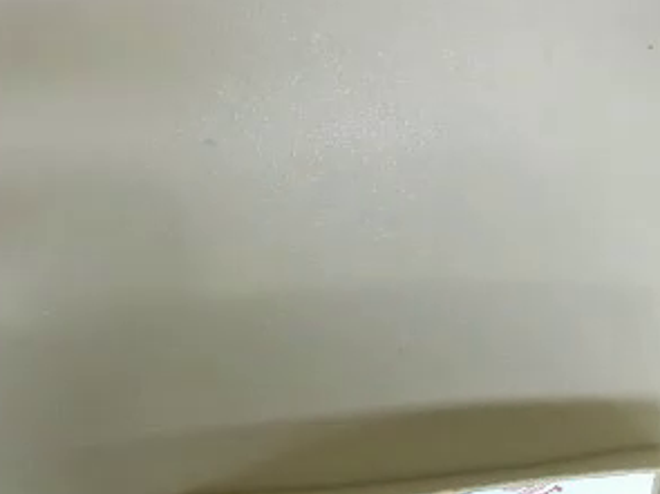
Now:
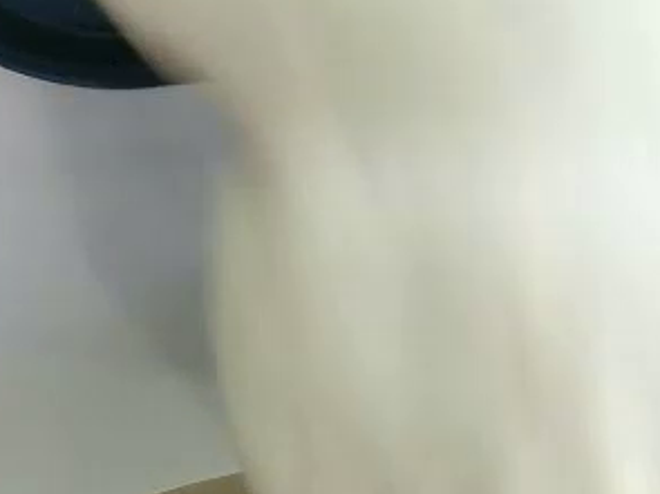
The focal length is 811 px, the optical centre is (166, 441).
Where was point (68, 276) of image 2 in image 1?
out of view
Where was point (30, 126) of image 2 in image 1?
out of view
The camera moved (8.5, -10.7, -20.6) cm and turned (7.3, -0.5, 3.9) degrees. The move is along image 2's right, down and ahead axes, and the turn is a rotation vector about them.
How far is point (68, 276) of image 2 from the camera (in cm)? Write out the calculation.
In image 1: out of view, so can't triangulate
Depth by eye ≈ 30.6 cm
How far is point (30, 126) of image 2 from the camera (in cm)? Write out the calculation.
In image 1: out of view, so can't triangulate
Depth by eye ≈ 28.9 cm
